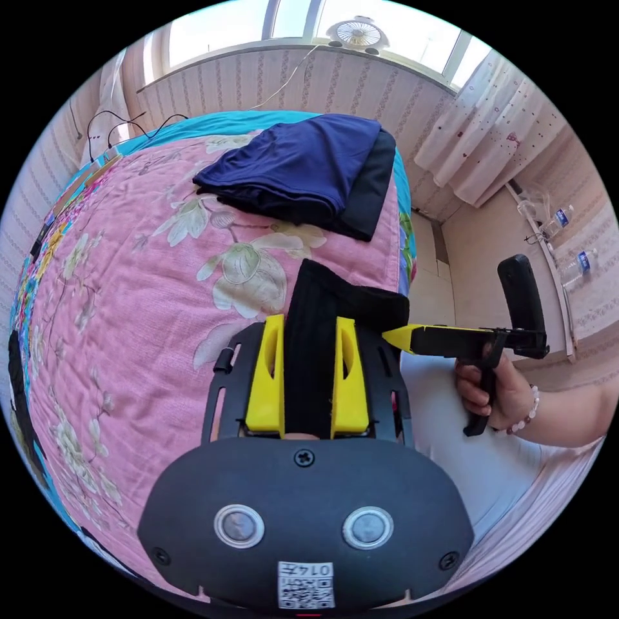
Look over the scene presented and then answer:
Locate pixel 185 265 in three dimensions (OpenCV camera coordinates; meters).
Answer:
(-0.173, -0.070, 0.210)

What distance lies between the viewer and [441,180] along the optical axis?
0.864m

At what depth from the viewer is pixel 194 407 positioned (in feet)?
0.539

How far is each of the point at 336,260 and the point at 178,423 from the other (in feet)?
0.934

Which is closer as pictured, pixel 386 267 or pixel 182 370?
pixel 182 370

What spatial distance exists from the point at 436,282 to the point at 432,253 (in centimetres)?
27.4

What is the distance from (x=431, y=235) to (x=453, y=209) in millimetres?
337

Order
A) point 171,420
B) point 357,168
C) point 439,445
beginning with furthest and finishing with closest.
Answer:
point 357,168, point 439,445, point 171,420

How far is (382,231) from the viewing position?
26.2cm

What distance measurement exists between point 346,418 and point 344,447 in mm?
15

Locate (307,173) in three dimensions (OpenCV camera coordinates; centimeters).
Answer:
(-0.5, -21.6, 22.6)

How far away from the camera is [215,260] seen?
0.720ft

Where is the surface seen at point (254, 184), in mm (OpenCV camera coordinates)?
(-82, -190, 214)

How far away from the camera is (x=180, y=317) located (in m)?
0.191

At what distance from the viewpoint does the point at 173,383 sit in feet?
0.547

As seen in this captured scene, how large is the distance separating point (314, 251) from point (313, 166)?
0.150 m

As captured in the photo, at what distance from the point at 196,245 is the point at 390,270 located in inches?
11.27

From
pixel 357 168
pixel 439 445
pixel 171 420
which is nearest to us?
pixel 171 420

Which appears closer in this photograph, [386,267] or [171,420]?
[171,420]

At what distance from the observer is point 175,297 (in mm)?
196

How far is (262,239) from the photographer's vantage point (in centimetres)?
23.6

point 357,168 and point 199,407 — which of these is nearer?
point 199,407

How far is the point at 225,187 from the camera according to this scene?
0.762 ft
